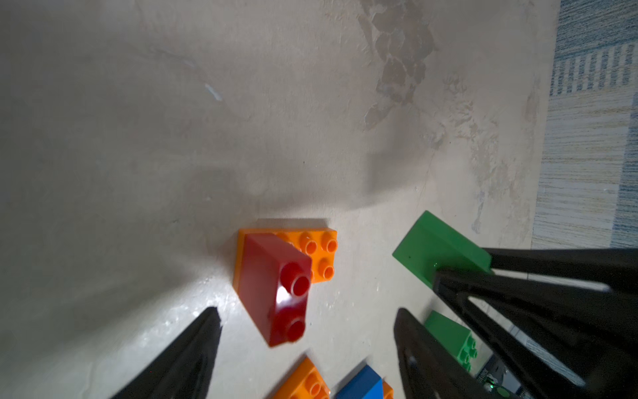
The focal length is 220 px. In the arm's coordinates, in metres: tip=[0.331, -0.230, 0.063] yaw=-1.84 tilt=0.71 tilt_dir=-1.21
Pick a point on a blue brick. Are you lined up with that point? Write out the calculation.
Blue brick: at (369, 380)
Where the gripper would land if it went straight down: (268, 282)
Error right in the image ≈ 0.086 m
Error up in the image ≈ -0.099 m
Image right, in the arm's axes = (cos(yaw), sin(yaw)) = (cos(-1.84), sin(-1.84)) = (-0.266, -0.964)
Image up, in the arm's axes = (-sin(yaw), cos(yaw)) = (0.964, -0.266)
Move = error right * image right + error up * image up = 0.086 * (-0.266, -0.964) + (-0.099) * (0.964, -0.266) = (-0.118, -0.057) m
Target = tip + move = (0.331, -0.230) + (-0.118, -0.057) = (0.213, -0.287) m
Distance to move = sqrt((-0.118)^2 + (-0.057)^2) = 0.131 m
Lined up (within 0.02 m)? 0.131 >= 0.02, so no
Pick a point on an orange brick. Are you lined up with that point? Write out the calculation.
Orange brick: at (304, 385)
Where the gripper would land if it went straight down: (268, 282)
Error right in the image ≈ 0.023 m
Error up in the image ≈ -0.069 m
Image right, in the arm's axes = (cos(yaw), sin(yaw)) = (cos(-1.84), sin(-1.84)) = (-0.266, -0.964)
Image up, in the arm's axes = (-sin(yaw), cos(yaw)) = (0.964, -0.266)
Move = error right * image right + error up * image up = 0.023 * (-0.266, -0.964) + (-0.069) * (0.964, -0.266) = (-0.073, -0.004) m
Target = tip + move = (0.331, -0.230) + (-0.073, -0.004) = (0.258, -0.234) m
Distance to move = sqrt((-0.073)^2 + (-0.004)^2) = 0.073 m
Lined up (within 0.02 m)? 0.073 >= 0.02, so no
